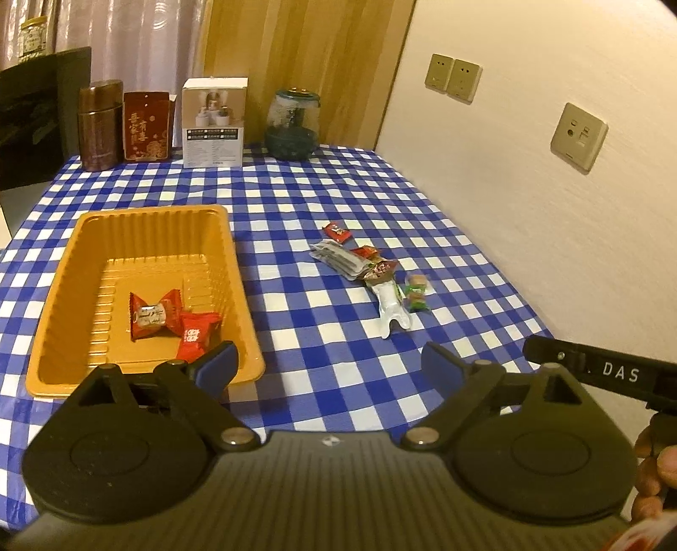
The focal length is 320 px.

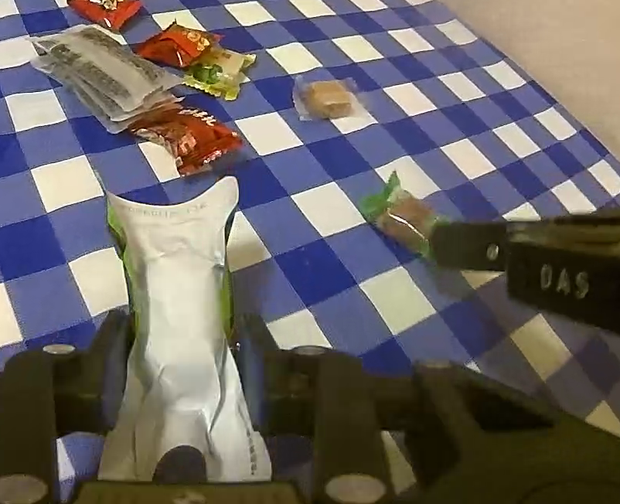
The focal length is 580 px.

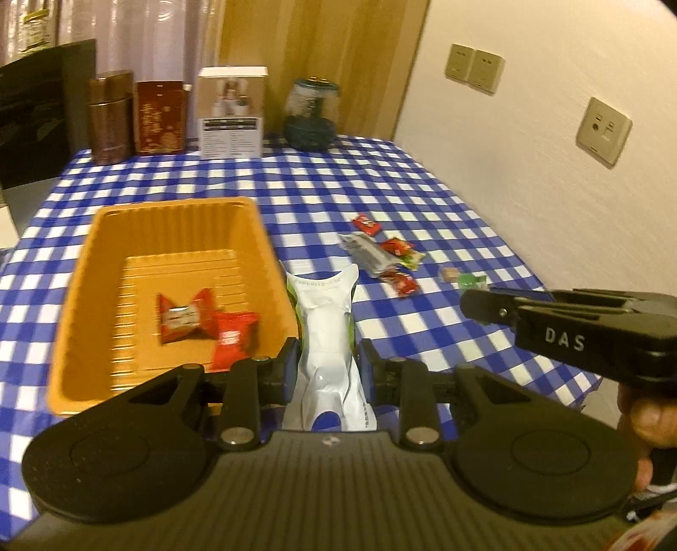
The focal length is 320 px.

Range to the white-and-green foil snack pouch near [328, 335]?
153 millimeters
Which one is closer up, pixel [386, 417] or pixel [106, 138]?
Pixel [386, 417]
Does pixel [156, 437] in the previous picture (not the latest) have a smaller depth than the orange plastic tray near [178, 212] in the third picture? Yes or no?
Yes
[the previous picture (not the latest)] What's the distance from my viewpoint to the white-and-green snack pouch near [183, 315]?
151 millimeters
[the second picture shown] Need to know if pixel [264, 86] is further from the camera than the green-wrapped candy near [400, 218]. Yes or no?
Yes
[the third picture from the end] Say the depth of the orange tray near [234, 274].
319 millimeters
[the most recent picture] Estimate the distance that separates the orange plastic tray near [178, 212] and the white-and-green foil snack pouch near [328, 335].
300 millimeters
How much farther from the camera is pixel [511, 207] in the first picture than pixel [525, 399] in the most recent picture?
429 millimeters
